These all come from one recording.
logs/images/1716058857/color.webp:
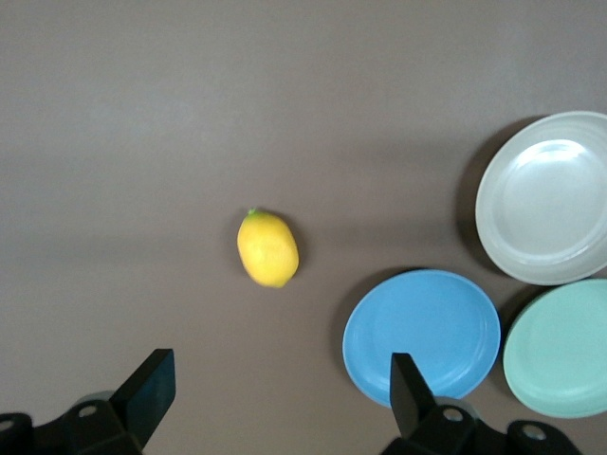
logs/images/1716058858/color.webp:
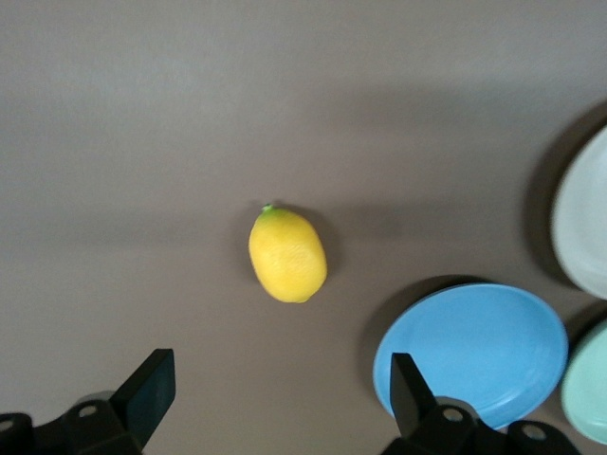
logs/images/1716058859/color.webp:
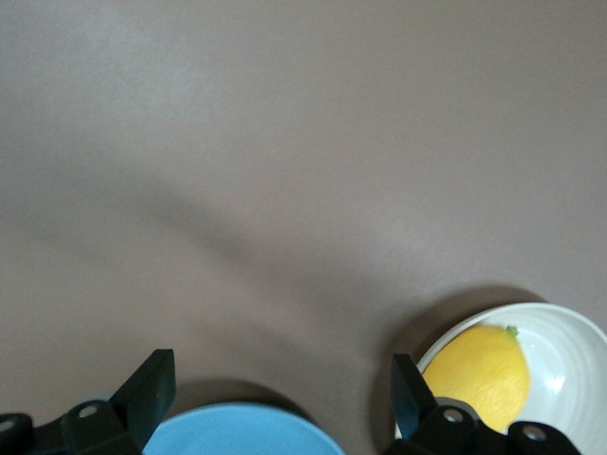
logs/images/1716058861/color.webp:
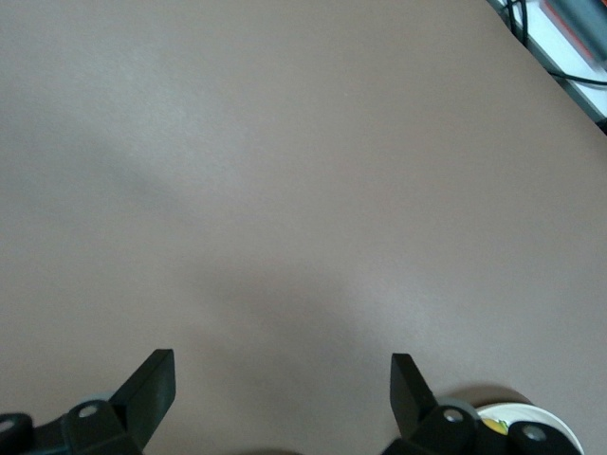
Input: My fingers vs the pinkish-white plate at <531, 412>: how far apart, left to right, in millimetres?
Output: right 240
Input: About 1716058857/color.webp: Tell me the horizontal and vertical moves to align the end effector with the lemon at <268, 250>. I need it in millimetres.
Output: left 30 and up 21
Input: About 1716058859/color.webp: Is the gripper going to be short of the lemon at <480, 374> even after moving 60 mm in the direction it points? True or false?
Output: True
